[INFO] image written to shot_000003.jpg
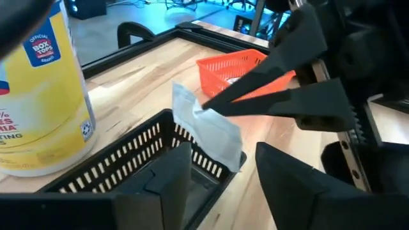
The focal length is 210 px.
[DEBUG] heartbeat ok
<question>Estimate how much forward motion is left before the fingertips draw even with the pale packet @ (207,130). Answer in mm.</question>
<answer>27 millimeters</answer>
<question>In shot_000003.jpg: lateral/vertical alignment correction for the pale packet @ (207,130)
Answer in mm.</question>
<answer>9 millimeters to the left and 1 millimeter up</answer>
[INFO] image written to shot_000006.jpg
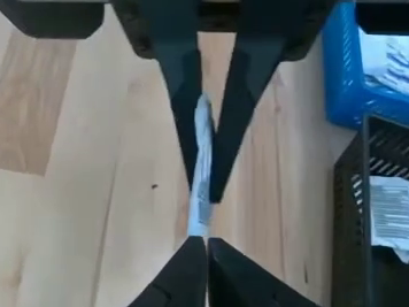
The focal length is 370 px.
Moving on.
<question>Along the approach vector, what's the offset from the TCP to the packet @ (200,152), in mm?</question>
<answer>27 millimeters</answer>
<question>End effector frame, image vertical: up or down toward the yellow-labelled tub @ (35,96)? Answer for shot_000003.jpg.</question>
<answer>up</answer>
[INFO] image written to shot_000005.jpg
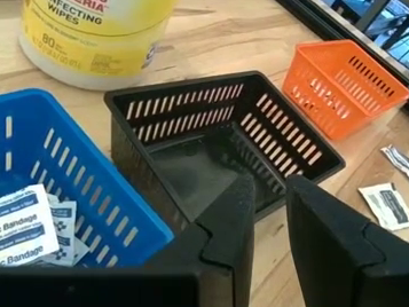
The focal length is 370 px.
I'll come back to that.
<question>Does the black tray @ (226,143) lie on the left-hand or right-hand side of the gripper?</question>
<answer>left</answer>
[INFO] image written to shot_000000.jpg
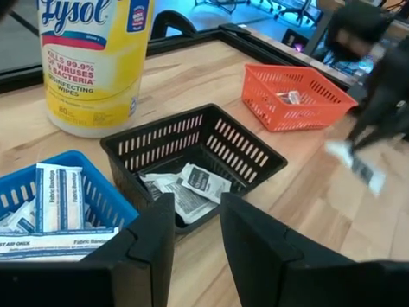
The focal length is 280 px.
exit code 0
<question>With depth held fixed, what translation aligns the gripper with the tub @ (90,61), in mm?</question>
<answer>89 millimeters to the left and 52 millimeters up</answer>
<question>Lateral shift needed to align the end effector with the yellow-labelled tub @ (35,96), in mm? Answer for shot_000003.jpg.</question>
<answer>154 millimeters to the left</answer>
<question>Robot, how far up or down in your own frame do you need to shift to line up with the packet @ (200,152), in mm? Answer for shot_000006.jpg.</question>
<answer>23 millimeters up</answer>
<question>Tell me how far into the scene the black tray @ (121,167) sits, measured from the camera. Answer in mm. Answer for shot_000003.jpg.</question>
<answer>222 millimeters</answer>
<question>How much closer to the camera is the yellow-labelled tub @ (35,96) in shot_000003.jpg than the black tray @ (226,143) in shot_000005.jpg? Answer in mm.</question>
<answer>158 millimeters</answer>
